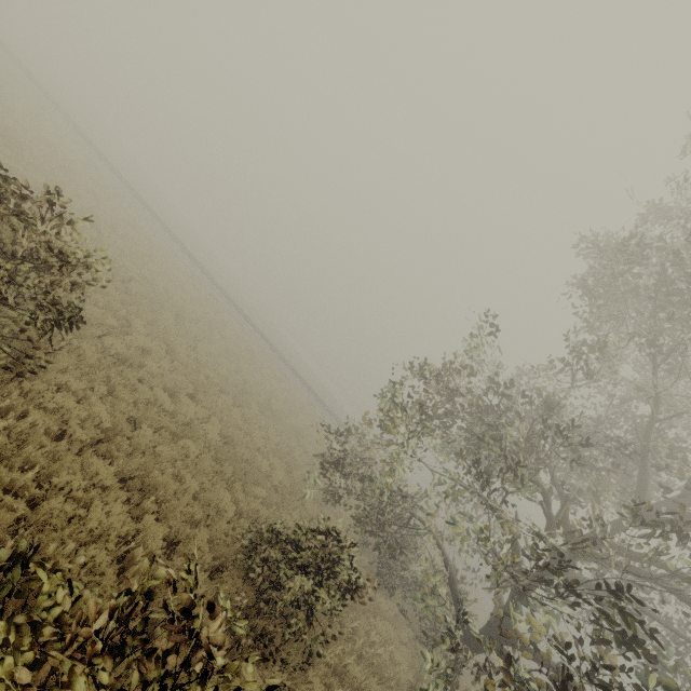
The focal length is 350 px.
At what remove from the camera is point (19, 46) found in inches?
1264

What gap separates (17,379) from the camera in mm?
6488

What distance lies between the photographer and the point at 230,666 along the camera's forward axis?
2764 millimetres

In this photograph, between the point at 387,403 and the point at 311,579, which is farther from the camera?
the point at 387,403

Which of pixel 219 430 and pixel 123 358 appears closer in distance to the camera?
pixel 123 358

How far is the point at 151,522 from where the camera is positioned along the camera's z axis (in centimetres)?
677

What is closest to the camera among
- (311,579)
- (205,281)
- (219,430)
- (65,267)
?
(65,267)

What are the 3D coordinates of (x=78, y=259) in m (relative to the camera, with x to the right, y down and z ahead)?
(-4.30, -1.38, 5.56)

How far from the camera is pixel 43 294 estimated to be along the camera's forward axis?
18.9 ft

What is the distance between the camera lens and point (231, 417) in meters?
13.9

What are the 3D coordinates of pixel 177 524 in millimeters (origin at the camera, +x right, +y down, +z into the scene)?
(-3529, 3756, 7262)

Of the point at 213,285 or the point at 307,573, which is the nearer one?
the point at 307,573

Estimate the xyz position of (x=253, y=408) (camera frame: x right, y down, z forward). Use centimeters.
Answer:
(-426, 292, 1596)

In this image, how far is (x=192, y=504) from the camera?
7594 mm

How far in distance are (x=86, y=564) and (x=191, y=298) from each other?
18510mm

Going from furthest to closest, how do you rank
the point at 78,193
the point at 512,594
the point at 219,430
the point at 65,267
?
the point at 78,193 > the point at 219,430 > the point at 512,594 > the point at 65,267

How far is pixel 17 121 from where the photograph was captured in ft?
56.1

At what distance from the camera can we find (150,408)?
352 inches

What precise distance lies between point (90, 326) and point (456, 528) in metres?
10.6

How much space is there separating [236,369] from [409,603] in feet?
46.1

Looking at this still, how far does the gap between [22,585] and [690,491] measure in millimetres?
13751
